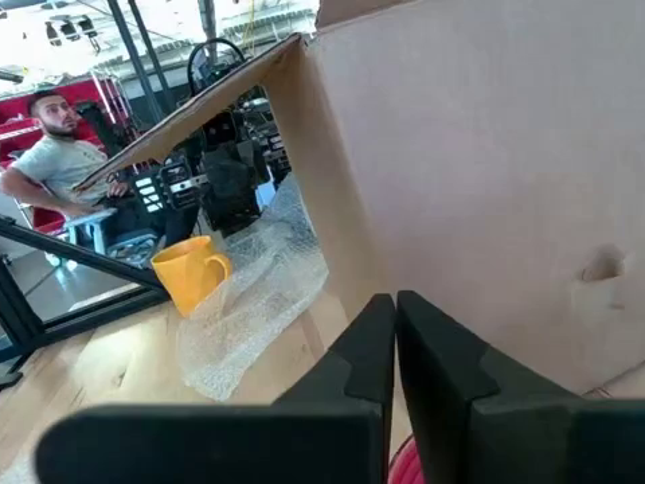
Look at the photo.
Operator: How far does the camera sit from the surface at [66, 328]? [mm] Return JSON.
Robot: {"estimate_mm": 729}
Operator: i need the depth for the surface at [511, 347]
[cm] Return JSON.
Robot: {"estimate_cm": 25.3}
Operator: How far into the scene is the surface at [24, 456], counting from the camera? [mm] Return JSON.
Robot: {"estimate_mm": 448}
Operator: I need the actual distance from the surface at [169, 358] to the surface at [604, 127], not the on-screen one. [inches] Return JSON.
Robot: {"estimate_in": 19.9}
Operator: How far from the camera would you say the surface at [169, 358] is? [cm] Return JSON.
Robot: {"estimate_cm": 54.3}
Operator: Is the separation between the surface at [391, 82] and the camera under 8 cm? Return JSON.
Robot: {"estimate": false}
